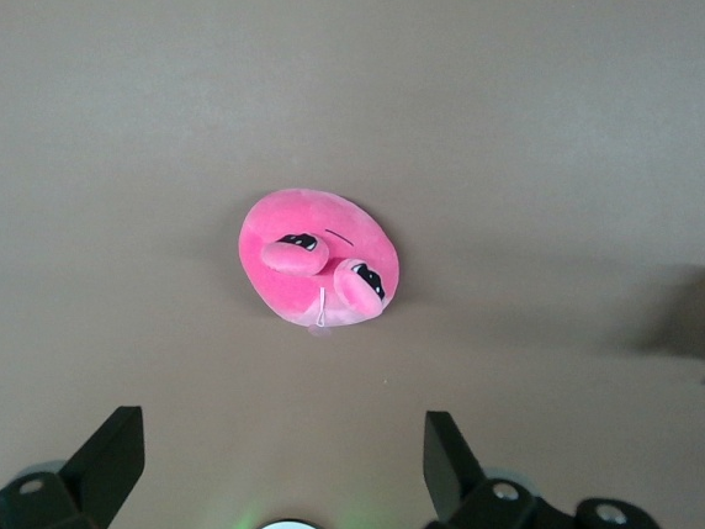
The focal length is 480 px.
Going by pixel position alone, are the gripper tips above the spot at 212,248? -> no
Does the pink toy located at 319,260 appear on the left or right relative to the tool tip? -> right
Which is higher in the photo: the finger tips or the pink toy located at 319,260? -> the pink toy located at 319,260
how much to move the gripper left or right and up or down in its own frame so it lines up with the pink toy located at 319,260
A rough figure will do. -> 0.01 m right / 0.04 m up
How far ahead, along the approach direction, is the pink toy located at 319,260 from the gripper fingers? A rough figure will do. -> 0.27 m
